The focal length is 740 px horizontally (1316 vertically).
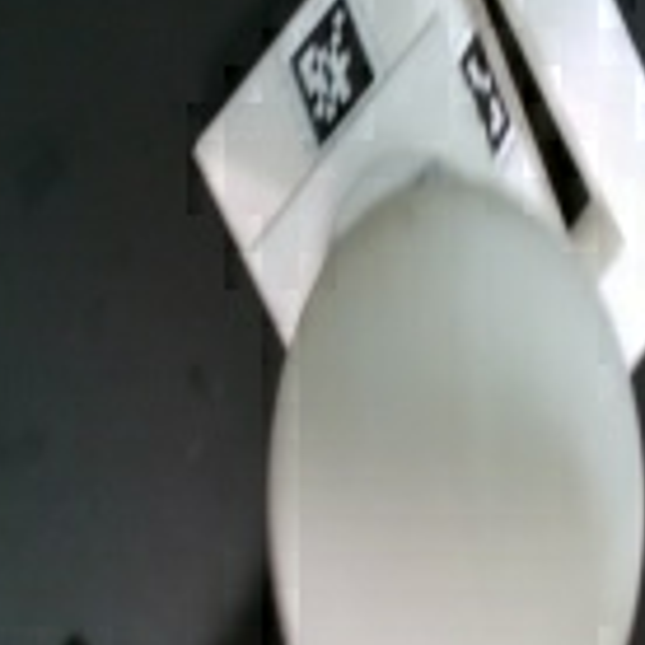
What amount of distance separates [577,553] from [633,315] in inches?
4.92

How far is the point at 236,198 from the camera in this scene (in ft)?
0.739

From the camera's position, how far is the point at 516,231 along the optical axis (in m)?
0.111

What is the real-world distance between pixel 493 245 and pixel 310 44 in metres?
0.117

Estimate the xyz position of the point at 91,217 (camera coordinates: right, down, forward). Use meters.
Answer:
(-0.072, -0.019, 0.240)

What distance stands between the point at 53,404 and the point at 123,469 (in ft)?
0.083

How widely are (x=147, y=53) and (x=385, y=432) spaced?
5.74 inches

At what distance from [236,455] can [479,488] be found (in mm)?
157

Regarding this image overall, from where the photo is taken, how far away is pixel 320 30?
216 mm

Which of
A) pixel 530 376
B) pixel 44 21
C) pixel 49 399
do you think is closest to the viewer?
pixel 530 376

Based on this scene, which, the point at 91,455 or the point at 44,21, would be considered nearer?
the point at 44,21

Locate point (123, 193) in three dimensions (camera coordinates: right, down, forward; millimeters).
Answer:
(-62, -23, 238)

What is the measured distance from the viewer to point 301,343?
11.8 centimetres

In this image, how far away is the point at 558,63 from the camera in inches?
7.91

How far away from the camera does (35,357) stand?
249 millimetres

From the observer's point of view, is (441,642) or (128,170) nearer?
(441,642)

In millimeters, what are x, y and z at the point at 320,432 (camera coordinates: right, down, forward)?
(0, 9, 113)

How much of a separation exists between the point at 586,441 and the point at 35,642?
220mm

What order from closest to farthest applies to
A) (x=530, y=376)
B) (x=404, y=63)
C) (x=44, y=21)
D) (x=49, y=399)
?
(x=530, y=376), (x=404, y=63), (x=44, y=21), (x=49, y=399)

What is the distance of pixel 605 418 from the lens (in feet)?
0.354

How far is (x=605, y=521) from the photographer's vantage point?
107mm

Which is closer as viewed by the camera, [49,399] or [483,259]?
[483,259]

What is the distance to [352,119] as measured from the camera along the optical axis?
0.173m
